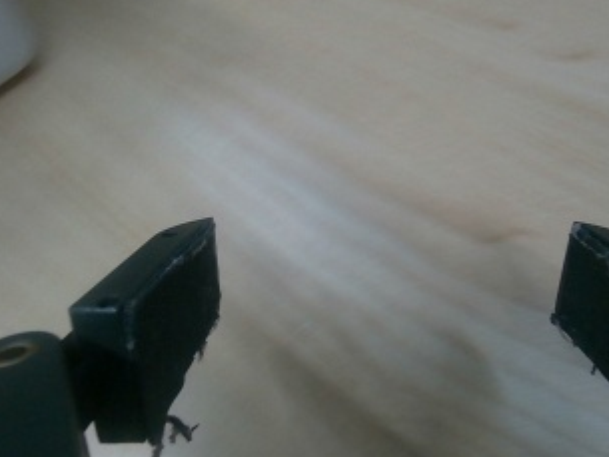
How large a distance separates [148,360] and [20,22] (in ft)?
0.537

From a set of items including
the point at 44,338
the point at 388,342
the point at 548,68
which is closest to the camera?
the point at 44,338

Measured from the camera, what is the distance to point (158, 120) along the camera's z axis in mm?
165

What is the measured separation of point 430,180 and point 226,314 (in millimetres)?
78

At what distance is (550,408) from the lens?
10.5 centimetres

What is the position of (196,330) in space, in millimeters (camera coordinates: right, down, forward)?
(-21, 20, 89)

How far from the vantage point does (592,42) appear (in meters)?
0.172

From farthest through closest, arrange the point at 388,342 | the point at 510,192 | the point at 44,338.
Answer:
the point at 510,192 → the point at 388,342 → the point at 44,338

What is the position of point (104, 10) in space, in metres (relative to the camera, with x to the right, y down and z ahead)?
(-0.089, -0.097, 0.201)

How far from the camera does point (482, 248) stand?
129mm

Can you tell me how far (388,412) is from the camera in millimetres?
108

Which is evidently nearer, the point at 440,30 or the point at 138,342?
the point at 138,342

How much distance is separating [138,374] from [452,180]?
4.41 inches

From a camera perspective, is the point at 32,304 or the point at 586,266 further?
the point at 32,304

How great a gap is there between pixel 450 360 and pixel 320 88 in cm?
11.0

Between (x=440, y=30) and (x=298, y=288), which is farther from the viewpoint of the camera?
(x=440, y=30)

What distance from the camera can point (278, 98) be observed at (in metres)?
0.167

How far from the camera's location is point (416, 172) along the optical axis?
5.71 inches

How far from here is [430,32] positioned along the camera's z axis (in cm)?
18.1

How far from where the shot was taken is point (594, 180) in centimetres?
13.8

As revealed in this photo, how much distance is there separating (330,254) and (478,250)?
0.045 meters

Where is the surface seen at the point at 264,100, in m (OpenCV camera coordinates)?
(-0.015, -0.049, 0.167)

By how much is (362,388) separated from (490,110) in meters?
0.111
